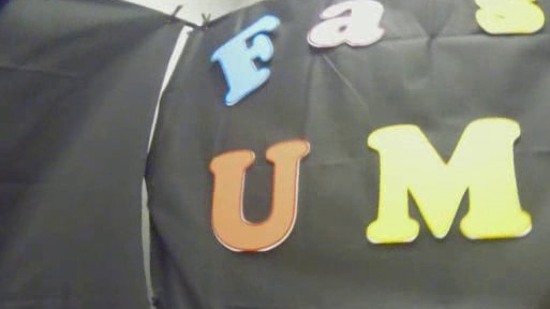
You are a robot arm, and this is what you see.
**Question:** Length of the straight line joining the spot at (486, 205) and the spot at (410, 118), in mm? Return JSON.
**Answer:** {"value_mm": 298}

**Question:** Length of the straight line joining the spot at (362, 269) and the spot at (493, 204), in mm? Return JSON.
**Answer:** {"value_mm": 321}

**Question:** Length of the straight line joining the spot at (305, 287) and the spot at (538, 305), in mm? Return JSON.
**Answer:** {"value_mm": 512}

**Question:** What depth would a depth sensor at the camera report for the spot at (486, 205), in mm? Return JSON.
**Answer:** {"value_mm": 586}

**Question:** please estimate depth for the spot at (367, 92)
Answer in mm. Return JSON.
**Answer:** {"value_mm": 860}

